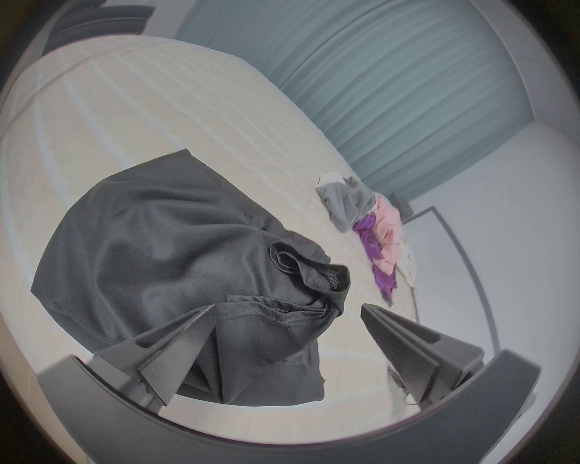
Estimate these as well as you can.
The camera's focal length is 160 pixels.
How much further from the lens than the spot at pixel [306, 320] is the spot at pixel [205, 134]? Reply in plain English.
Answer:
Around 9.2 centimetres deeper.
Quick one: the spot at pixel [217, 281] or the spot at pixel [402, 191], which is farther out from the camera? Reply in plain English.
Answer:
I'd go with the spot at pixel [402, 191].
Report the depth value at the spot at pixel [322, 302]. Reply in plain English.
Answer:
Approximately 13.8 centimetres.
If I'm looking through this camera, how far away is the spot at pixel [169, 215]? Reply in plain English.
Answer:
The depth is 11.9 centimetres.
